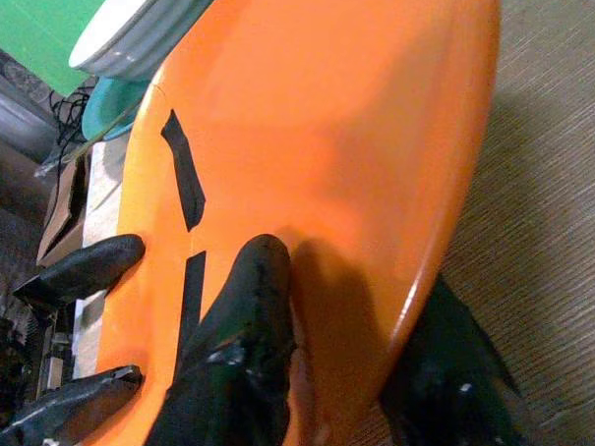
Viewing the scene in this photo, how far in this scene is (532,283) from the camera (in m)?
0.098

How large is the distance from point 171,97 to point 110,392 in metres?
0.159

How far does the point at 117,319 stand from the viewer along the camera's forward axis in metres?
0.212

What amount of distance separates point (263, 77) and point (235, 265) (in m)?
0.092

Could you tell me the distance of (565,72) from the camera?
0.398 feet

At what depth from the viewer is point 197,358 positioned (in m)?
0.063

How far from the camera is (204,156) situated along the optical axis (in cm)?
18.8

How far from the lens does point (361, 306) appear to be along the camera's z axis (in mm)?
73

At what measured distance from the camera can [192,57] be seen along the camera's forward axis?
214mm

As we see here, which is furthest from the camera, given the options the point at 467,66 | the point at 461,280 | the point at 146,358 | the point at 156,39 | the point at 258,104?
the point at 156,39

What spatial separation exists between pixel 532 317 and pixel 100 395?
6.36 inches

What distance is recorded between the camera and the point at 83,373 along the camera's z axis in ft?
0.722

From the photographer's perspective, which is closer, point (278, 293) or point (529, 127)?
point (278, 293)

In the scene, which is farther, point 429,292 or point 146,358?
point 146,358

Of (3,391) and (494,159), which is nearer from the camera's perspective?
(494,159)

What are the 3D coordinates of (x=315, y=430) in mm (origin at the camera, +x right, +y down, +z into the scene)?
(3, 38, 72)

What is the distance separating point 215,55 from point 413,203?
0.540 ft

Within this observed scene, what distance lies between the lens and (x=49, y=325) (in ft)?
0.706

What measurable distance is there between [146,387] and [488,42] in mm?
172

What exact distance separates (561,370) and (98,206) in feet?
1.088

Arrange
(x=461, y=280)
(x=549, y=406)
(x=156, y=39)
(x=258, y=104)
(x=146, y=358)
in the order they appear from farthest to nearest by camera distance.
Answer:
(x=156, y=39), (x=146, y=358), (x=258, y=104), (x=461, y=280), (x=549, y=406)

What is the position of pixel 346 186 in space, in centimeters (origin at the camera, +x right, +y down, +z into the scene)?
(1.2, -0.9, 9.6)

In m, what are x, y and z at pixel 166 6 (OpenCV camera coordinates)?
(-0.078, -0.129, 0.233)
